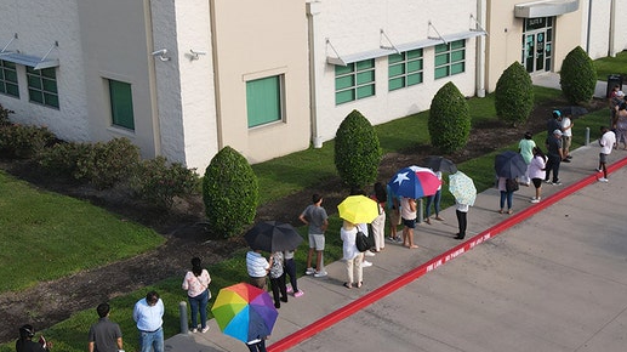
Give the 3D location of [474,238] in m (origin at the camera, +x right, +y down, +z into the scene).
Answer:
(3.39, 1.31, 18.17)

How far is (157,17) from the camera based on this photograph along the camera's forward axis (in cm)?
2171

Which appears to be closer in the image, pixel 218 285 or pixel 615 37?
pixel 218 285

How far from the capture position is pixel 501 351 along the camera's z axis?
13817 mm

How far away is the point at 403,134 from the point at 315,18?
14.9 feet

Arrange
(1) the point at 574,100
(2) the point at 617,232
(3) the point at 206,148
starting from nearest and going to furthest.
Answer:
(2) the point at 617,232
(3) the point at 206,148
(1) the point at 574,100

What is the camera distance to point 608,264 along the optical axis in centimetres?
1693

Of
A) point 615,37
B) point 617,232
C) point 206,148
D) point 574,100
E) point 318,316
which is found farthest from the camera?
point 615,37

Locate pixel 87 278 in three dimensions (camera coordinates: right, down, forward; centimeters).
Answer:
(-433, 199, 1721)

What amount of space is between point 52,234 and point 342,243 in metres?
6.78

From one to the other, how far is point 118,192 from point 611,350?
13.0 m

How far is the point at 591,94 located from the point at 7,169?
18.5 metres

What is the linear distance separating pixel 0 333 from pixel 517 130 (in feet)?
55.4

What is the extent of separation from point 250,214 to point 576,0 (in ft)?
68.5

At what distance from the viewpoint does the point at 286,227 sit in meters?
15.2

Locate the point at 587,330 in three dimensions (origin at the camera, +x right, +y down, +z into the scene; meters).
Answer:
(4.61, 2.60, 14.35)

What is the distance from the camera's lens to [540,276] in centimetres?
1655

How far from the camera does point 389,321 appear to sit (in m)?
15.0

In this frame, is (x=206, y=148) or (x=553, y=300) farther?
(x=206, y=148)

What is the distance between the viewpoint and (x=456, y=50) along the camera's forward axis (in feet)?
98.9

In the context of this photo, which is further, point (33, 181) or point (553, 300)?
point (33, 181)

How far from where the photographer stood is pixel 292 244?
48.8ft

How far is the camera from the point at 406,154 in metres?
24.6
